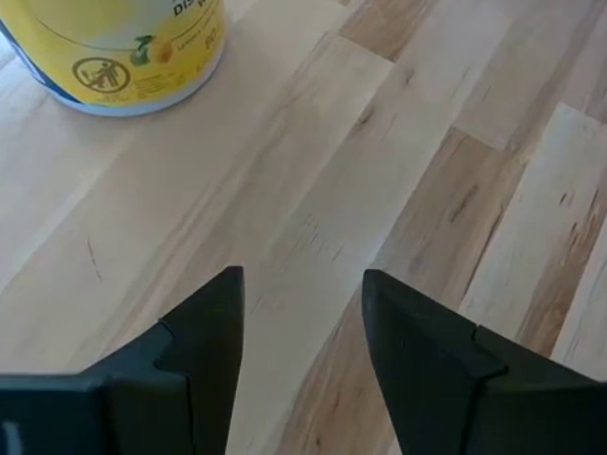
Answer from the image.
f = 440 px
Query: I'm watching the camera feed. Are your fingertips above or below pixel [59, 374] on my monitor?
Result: above
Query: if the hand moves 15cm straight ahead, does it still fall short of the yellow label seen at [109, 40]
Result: no
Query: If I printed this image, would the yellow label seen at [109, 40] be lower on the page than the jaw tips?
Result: no
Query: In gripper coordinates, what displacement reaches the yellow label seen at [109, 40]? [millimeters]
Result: left 76 / up 63 / forward 91
